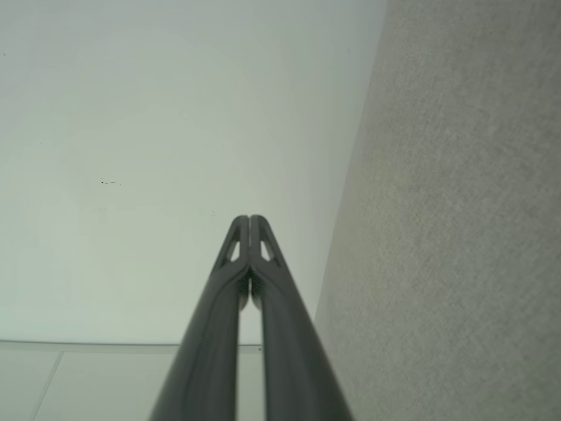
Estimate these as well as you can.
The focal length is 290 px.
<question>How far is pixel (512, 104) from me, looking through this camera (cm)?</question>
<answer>Estimated at 15.2 cm.</answer>
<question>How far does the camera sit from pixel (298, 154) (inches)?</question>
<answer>Roughly 24.6 in.</answer>
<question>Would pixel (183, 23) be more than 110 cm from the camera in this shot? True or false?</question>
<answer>false</answer>
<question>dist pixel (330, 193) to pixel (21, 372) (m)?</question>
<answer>Straight line: 0.986 m.</answer>
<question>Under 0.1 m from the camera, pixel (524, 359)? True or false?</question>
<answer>false</answer>
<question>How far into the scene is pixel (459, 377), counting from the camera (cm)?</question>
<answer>Looks like 18.7 cm.</answer>
